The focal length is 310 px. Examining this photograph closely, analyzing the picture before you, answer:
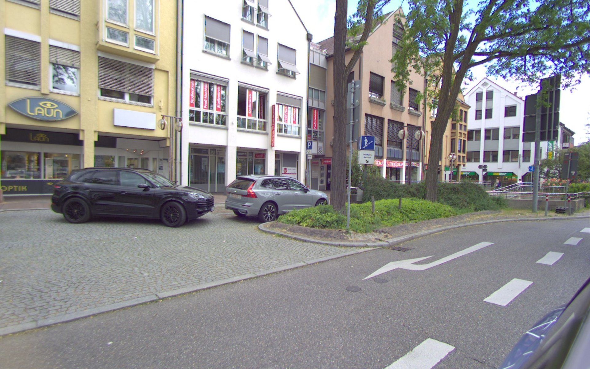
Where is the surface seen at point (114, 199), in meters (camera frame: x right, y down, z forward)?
(-5.36, 0.54, 9.27)

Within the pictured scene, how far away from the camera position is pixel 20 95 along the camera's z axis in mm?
12809

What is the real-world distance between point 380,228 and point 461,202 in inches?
336

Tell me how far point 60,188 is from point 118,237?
3.11m

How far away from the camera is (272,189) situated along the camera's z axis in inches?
437

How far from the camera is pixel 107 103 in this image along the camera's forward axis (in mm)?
14896

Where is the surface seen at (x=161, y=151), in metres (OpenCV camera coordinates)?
(-8.07, -1.76, 18.94)

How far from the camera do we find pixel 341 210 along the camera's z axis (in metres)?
8.49

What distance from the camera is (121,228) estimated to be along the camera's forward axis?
342 inches

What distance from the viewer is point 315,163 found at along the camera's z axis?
2777cm

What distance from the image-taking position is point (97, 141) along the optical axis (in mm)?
16632

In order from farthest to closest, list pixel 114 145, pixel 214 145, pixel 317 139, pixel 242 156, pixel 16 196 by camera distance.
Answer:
1. pixel 317 139
2. pixel 242 156
3. pixel 214 145
4. pixel 114 145
5. pixel 16 196

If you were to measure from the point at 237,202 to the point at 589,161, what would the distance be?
42325 mm

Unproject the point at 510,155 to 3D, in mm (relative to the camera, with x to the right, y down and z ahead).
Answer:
(35528, -4026, 49457)

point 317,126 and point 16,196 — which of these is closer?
point 16,196

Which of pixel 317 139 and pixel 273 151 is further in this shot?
pixel 317 139

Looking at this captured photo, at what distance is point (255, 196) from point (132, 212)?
3.86 meters

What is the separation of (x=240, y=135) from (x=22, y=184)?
1137 cm

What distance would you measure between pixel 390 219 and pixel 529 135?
1170cm

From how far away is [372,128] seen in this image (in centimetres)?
2514

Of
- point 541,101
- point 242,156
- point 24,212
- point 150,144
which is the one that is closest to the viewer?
point 24,212

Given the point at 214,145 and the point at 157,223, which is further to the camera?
the point at 214,145

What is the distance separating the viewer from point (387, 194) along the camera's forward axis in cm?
1501
